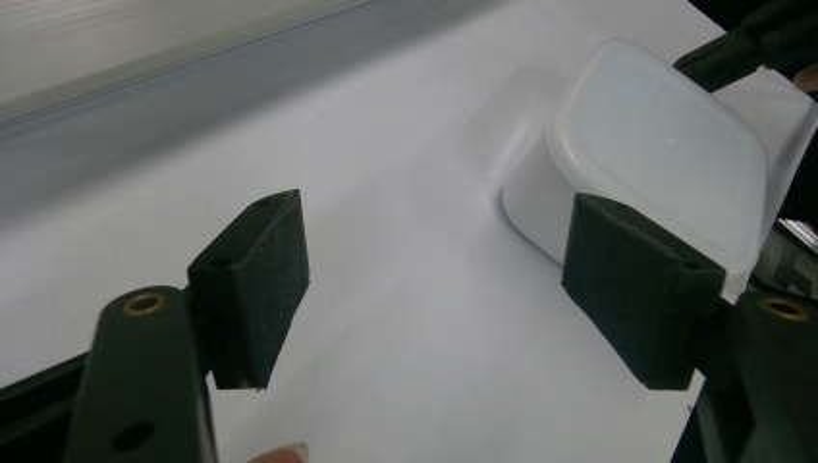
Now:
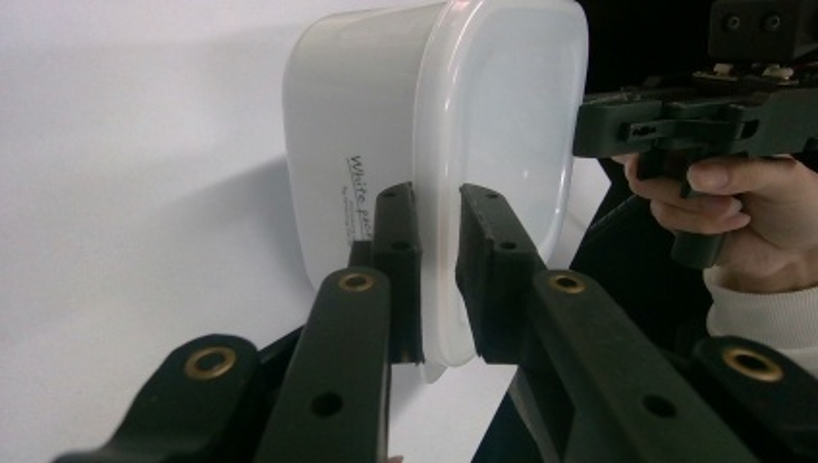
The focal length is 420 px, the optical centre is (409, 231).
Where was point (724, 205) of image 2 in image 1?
out of view
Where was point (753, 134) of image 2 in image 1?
out of view
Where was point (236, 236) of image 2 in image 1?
[481, 230]
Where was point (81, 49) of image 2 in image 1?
[370, 133]
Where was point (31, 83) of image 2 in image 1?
[357, 161]
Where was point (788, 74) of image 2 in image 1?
out of view
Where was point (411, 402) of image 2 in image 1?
hidden
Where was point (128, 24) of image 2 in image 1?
[386, 108]
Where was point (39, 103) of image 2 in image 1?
[363, 171]
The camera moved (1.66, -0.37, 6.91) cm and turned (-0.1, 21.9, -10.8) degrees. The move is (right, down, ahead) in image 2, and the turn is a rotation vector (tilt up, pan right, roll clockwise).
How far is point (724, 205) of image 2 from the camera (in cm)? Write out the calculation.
Match in image 1: out of view, so can't triangulate
Depth by eye ≈ 21.5 cm
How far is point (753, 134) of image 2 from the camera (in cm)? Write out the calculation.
Match in image 1: out of view, so can't triangulate
Depth by eye ≈ 17.5 cm
